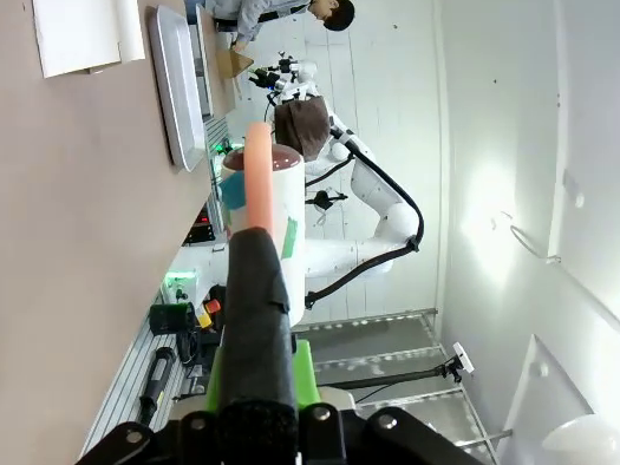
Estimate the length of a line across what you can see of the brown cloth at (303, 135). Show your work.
Actual span ≈ 14.9 cm
Endpoints: (298, 100), (307, 161)
Span in pixels = √((307 − 298)² + (161 − 100)²) = 62 px
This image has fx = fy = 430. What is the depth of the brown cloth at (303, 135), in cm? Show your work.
Distance = focal length × actual span / span in pixels = 430 × 14.9 / 62 = 103.3 cm
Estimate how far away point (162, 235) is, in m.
0.747
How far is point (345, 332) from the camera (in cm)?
468.4
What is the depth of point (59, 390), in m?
0.363
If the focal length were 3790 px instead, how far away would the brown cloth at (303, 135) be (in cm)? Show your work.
Distance = focal length × actual span / span in pixels = 3790 × 14.9 / 62 = 910.8 cm
